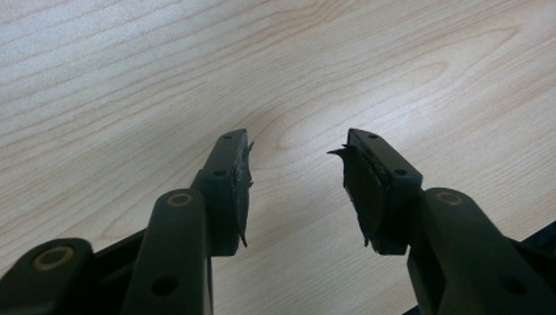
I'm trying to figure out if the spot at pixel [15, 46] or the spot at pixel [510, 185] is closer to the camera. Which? the spot at pixel [15, 46]
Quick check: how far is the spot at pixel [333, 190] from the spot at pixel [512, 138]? 116 mm
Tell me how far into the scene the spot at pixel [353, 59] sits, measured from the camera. 148 mm
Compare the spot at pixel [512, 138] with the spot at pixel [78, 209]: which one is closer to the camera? the spot at pixel [78, 209]
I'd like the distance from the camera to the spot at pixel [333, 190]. 156 mm
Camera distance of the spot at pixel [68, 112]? 129 mm
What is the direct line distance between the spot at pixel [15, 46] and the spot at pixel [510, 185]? 272 mm
